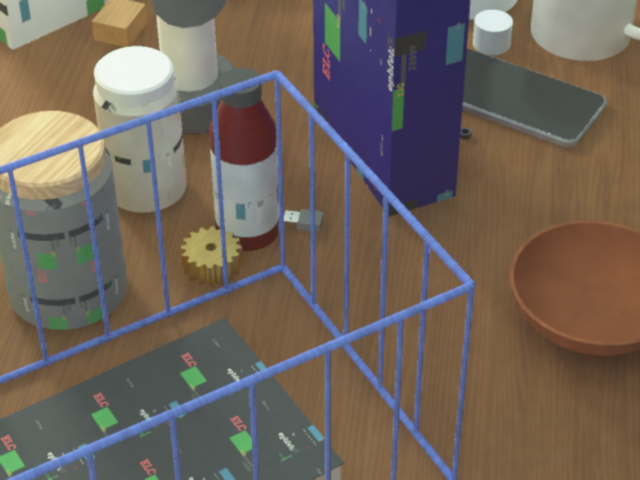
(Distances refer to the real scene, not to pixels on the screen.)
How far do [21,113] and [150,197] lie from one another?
0.590 feet

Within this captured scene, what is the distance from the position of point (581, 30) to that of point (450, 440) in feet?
1.480

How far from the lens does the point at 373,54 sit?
44.28 inches

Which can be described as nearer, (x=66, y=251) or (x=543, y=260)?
(x=66, y=251)

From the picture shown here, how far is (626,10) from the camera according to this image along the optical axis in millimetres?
1320

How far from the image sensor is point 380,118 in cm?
114.9

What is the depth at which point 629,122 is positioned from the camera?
127.9 cm

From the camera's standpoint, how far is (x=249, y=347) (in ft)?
3.456

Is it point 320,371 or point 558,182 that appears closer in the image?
point 320,371

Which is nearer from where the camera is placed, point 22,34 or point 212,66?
point 212,66

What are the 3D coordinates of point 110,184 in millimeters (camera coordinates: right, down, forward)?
(-145, -38, 1052)

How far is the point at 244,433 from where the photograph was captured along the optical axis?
3.274 ft

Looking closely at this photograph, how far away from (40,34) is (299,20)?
23.4cm

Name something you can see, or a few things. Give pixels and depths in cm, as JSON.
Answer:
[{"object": "block", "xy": [119, 22], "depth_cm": 135.2}, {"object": "bowl", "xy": [581, 285], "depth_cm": 113.3}]

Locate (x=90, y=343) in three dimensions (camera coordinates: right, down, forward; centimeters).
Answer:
(-16.4, 7.4, 109.1)

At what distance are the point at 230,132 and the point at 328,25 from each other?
0.508ft

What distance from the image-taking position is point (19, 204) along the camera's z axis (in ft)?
3.354

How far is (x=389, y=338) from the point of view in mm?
1100
